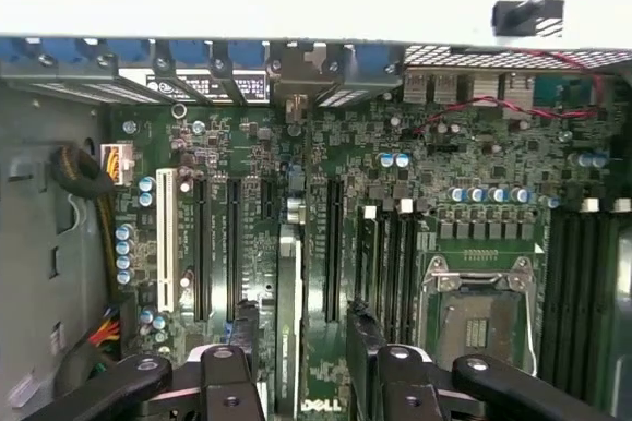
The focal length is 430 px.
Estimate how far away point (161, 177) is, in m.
0.251
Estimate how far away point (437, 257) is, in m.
0.272
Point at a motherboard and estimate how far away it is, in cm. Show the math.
Position in the image: (403, 204)
Endpoints: (118, 281), (549, 239)
Apparent span = √((549 − 118)² + (281 − 239)²) = 433 px
Actual span ≈ 27.3 cm
Distance from the camera = focal length × actual span / apparent span = 430 × 27.3 / 433 = 27.1 cm
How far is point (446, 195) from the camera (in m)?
0.269
